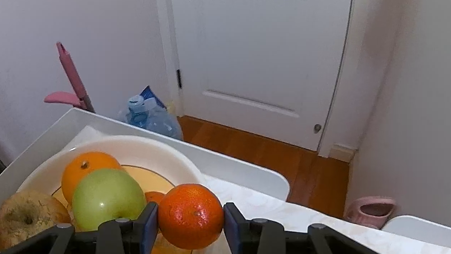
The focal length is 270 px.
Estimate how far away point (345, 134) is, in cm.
111.1
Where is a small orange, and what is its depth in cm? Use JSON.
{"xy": [190, 213], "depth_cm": 12.5}
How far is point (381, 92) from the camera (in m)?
0.85
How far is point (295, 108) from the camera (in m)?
1.16
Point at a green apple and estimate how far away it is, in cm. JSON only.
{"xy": [108, 194], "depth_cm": 17.1}
